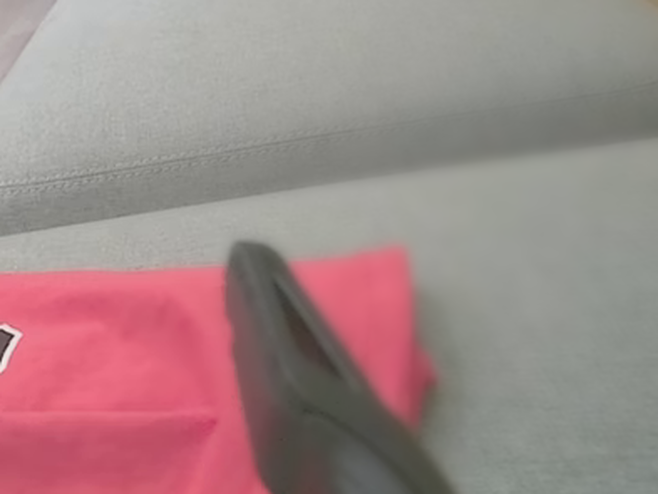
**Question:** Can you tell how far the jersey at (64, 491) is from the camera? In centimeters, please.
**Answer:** Around 23 centimetres

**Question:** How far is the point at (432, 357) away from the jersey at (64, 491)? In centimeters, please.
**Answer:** Around 13 centimetres

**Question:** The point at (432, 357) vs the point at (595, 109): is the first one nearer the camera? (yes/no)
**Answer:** Yes

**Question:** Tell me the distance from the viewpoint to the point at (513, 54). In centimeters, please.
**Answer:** Around 60 centimetres

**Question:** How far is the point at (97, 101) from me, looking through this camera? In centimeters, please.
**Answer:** Around 61 centimetres

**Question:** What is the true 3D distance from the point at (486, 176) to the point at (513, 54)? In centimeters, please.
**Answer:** Around 21 centimetres

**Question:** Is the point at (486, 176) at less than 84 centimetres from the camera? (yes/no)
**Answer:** Yes

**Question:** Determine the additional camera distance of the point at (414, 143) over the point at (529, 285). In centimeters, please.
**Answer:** Around 24 centimetres

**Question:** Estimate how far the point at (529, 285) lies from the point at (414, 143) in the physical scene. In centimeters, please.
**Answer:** Around 25 centimetres

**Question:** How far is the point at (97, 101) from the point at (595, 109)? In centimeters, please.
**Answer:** Around 33 centimetres

